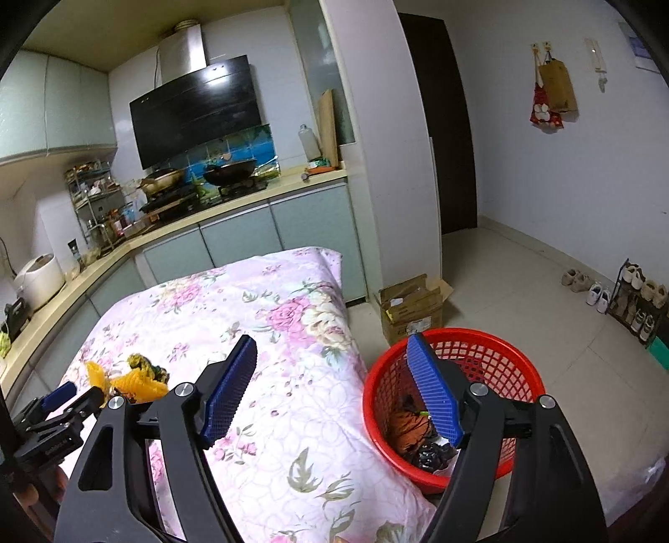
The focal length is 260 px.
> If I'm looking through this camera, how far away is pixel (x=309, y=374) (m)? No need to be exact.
0.3 m
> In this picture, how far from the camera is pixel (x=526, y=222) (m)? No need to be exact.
1.6 m
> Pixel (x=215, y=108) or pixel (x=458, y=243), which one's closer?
Pixel (x=215, y=108)
